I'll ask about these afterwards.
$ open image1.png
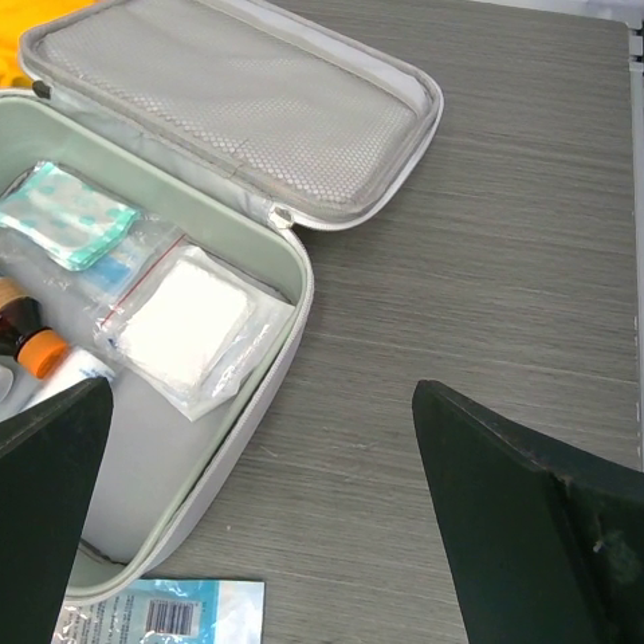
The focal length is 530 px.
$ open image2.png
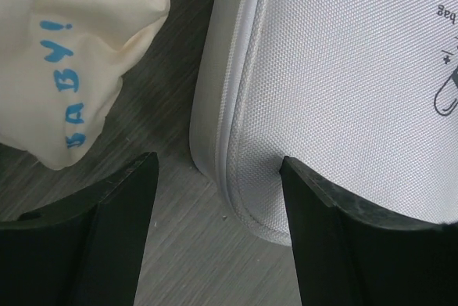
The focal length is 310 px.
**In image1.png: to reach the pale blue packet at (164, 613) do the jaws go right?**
No

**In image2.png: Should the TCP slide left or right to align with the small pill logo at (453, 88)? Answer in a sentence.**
For the small pill logo at (453, 88), it's right.

